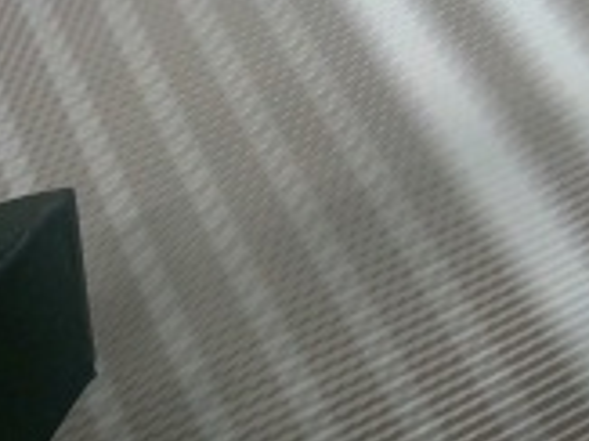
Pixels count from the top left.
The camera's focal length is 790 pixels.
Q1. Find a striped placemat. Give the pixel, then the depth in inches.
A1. (x=348, y=124), 5.3 inches

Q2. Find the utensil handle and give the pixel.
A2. Not in the image

